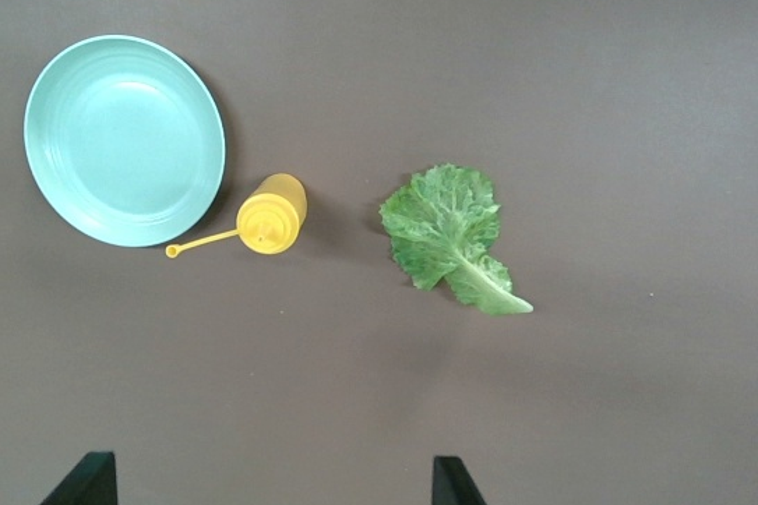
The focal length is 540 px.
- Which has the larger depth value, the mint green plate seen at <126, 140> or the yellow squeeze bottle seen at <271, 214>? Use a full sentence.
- When the mint green plate seen at <126, 140> and the yellow squeeze bottle seen at <271, 214> are compared by camera distance, the farther is the mint green plate.
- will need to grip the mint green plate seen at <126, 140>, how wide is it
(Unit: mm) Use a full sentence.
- For the mint green plate seen at <126, 140>, the width is 199 mm.
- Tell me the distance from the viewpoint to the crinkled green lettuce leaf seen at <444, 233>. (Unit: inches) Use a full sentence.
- In this image, the depth of the crinkled green lettuce leaf seen at <444, 233> is roughly 20.6 in.
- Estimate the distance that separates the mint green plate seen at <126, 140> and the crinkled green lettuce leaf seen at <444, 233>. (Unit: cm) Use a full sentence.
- The real-world distance between the mint green plate seen at <126, 140> and the crinkled green lettuce leaf seen at <444, 233> is approximately 32.7 cm.
